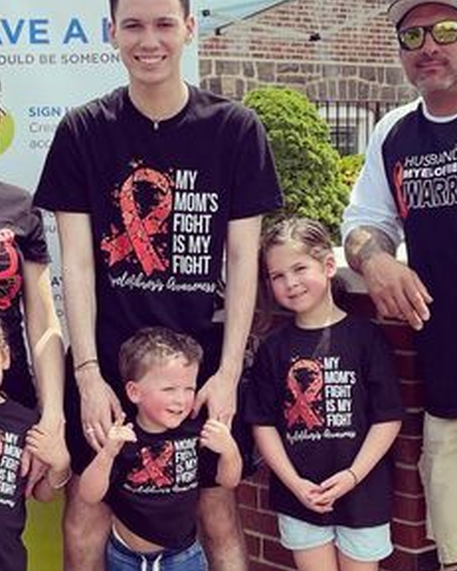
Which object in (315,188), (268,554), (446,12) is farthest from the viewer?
(315,188)

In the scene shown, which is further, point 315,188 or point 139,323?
point 315,188

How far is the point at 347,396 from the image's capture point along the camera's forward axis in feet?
10.5

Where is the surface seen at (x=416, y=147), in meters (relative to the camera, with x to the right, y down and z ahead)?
(0.47, -0.35, 3.14)

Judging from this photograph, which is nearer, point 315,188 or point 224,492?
point 224,492

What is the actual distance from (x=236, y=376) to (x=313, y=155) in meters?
5.88

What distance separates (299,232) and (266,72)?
1117cm

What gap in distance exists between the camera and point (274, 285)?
3254 mm

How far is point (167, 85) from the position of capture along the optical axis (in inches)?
125

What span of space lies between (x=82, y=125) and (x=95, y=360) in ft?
1.98

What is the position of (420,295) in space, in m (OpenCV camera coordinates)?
(0.48, 0.02, 3.10)

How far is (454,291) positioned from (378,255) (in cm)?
25

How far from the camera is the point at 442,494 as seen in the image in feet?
10.4

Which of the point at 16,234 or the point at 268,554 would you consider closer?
the point at 16,234

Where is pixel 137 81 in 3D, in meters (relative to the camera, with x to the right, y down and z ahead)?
(-0.23, -0.51, 3.18)

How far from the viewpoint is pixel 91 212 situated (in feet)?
10.6

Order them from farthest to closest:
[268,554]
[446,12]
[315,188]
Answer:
[315,188]
[268,554]
[446,12]

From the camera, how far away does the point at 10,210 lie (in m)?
3.27

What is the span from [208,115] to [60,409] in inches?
33.2

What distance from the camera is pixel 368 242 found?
329 centimetres

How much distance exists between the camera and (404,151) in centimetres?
318

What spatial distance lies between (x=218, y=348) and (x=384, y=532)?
0.65 m

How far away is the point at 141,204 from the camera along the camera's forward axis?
321 cm
